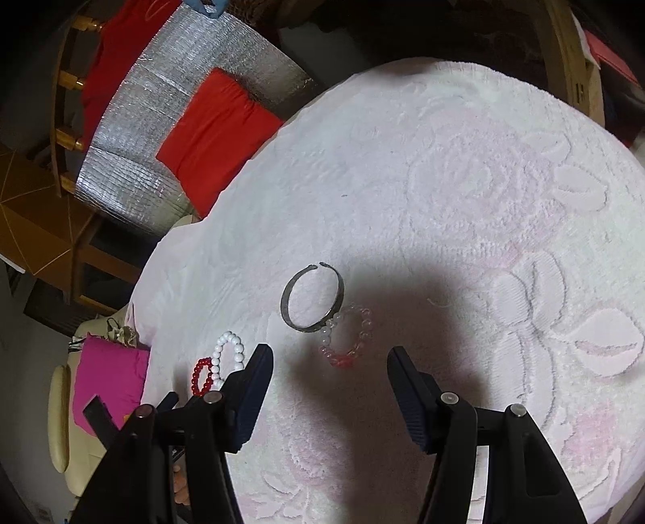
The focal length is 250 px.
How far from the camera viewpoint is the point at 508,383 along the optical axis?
9.6 cm

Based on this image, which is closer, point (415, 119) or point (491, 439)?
point (491, 439)

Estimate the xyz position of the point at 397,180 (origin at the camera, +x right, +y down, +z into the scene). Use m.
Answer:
(0.060, -0.088, 0.192)

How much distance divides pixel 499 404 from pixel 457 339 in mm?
46

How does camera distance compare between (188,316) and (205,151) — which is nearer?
(188,316)

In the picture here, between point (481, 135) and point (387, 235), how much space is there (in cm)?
12.5

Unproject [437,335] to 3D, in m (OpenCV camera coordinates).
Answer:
(0.065, 0.030, 0.132)

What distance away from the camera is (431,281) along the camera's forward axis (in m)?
0.147

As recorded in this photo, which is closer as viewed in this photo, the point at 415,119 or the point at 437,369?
the point at 437,369

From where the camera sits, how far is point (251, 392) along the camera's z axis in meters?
0.083

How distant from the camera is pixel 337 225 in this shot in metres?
0.221

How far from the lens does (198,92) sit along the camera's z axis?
22.60 inches

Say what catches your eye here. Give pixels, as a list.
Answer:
- red bracelet (201, 377)
- bangle (312, 298)
- clear bracelet (348, 336)

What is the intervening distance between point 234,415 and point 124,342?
0.889 metres

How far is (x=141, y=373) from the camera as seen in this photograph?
58.5 cm

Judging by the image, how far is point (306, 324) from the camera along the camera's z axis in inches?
8.02

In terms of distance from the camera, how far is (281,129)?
1.514ft

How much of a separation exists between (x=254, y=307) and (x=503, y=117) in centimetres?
31.3
